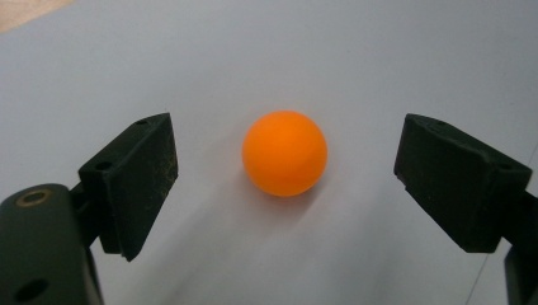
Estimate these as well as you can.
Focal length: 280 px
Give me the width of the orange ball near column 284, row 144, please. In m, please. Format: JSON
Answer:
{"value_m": 0.037}
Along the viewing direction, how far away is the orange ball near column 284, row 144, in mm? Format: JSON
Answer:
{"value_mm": 113}
